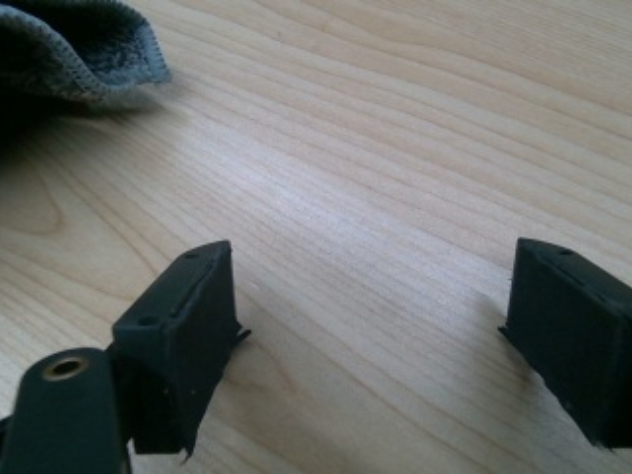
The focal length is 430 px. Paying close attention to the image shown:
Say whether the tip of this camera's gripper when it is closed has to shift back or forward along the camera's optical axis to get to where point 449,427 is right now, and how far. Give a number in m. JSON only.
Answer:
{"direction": "back", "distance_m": 0.018}

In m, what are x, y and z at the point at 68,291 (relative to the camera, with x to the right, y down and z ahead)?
(-0.064, 0.014, 0.114)

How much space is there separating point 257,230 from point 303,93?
0.183ft

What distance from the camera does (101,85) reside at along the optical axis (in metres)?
0.125

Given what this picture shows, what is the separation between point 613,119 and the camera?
0.455ft

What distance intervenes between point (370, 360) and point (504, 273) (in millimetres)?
44

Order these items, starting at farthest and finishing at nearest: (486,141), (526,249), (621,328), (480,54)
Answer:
(480,54)
(486,141)
(526,249)
(621,328)

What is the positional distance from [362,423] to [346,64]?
121 millimetres

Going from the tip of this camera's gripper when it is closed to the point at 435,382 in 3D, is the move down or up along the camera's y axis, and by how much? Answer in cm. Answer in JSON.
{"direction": "down", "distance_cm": 2.6}

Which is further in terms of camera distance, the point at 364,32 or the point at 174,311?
the point at 364,32

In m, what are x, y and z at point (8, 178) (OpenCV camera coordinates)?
(-0.092, -0.018, 0.133)

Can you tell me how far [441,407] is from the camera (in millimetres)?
96

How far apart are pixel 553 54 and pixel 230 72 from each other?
12.0cm

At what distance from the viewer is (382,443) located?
0.305ft

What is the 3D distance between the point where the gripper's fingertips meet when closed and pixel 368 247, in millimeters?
8

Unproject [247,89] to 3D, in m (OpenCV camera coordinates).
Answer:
(-0.023, -0.051, 0.150)

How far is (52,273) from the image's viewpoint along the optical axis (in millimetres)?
116

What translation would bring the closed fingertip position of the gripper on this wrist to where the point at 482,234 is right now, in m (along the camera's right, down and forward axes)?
(0.033, -0.009, 0.007)

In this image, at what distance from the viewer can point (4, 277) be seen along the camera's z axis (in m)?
0.116

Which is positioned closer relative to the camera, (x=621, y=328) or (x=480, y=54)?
(x=621, y=328)

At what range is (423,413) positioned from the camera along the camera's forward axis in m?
0.096

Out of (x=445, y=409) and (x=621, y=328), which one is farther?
(x=445, y=409)

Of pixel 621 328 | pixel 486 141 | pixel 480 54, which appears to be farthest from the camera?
pixel 480 54

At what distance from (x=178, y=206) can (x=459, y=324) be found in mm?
84

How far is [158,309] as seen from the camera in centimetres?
6.6

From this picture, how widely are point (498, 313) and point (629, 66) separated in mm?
116

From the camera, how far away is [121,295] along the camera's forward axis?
0.113m
